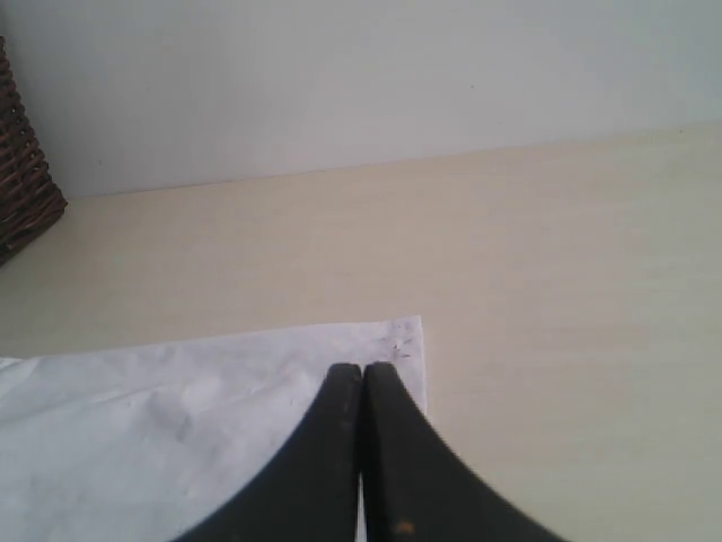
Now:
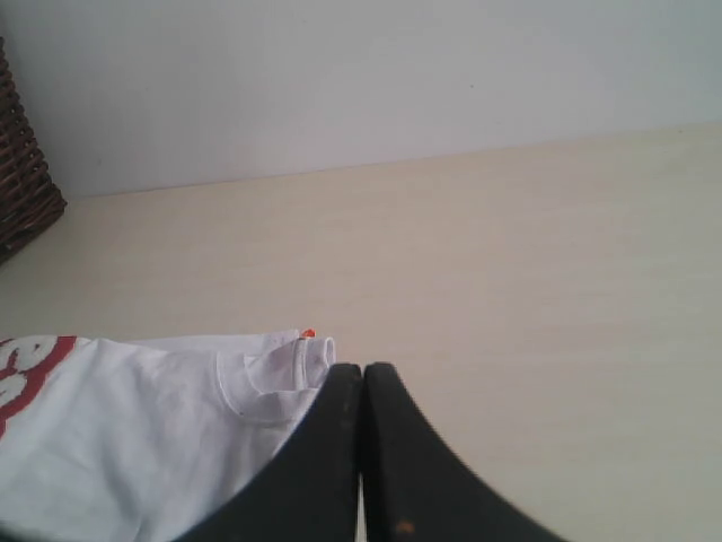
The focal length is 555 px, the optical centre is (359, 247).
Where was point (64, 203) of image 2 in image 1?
[65, 203]
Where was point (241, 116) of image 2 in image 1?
[242, 116]
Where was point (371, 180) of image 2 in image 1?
[372, 179]
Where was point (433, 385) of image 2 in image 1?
[436, 384]
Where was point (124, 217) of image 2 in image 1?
[125, 217]
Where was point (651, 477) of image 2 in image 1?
[655, 475]
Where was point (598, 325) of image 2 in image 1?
[600, 324]
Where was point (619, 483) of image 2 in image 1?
[623, 482]
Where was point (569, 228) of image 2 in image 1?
[570, 227]
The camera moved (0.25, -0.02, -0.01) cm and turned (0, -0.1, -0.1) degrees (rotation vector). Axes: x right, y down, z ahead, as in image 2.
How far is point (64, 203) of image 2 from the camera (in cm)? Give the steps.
Same point in image 1: (65, 203)
Lens distortion: small
With the camera's turn undone = (65, 203) rotated by (0, 0.1, 0.1) degrees = (66, 203)
Shift in x = 66 − 64 = 2 px, too small to triangulate
Estimated depth ≈ 65.5 cm
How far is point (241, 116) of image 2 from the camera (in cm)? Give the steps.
Same point in image 1: (242, 116)
Lens distortion: small
With the camera's turn undone = (242, 116) rotated by (0, 0.1, 0.1) degrees = (243, 116)
Shift in x = 243 − 241 = 2 px, too small to triangulate
Estimated depth ≈ 62.8 cm
